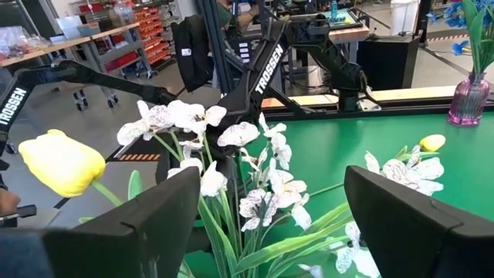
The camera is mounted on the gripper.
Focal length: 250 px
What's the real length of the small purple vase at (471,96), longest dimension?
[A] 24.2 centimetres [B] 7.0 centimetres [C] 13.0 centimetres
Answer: C
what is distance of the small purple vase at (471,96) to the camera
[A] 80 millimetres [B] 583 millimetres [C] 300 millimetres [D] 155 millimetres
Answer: B
